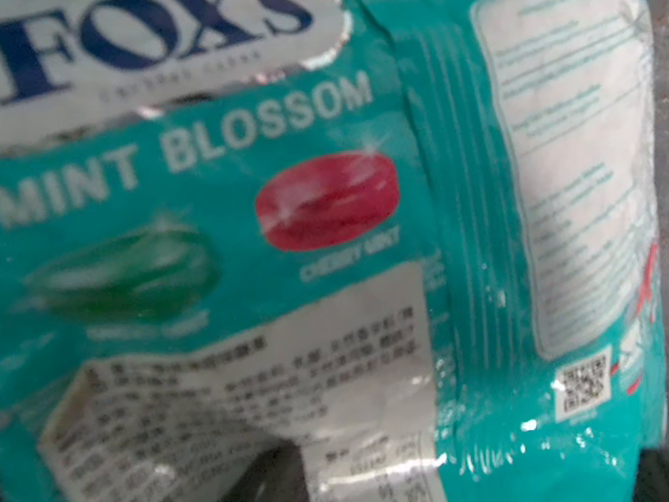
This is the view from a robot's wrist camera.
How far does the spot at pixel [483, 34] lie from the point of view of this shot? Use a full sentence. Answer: The distance from the camera to the spot at pixel [483, 34] is 3.7 inches.
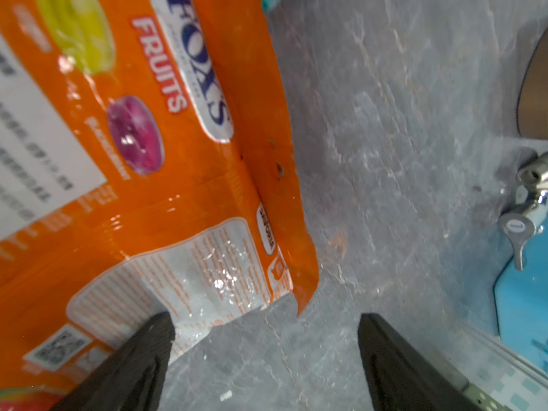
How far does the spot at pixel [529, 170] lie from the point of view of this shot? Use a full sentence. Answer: The distance from the camera to the spot at pixel [529, 170] is 10.1 inches.
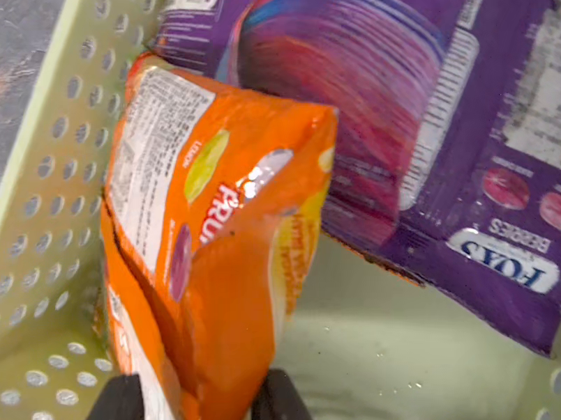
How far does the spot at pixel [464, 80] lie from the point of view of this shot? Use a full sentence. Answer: The distance from the camera to the spot at pixel [464, 80] is 6.8 inches.
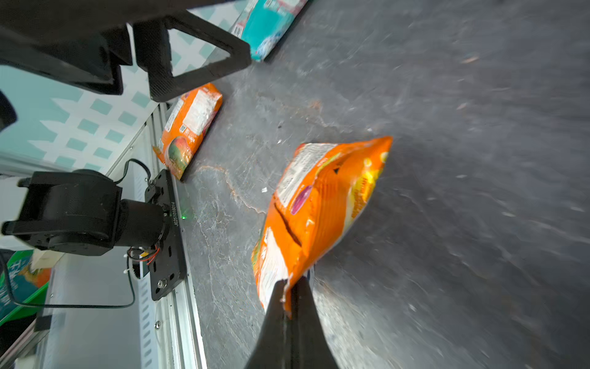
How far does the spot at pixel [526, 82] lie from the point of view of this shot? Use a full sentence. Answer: The distance from the camera to the spot at pixel [526, 82] is 5.8 inches.
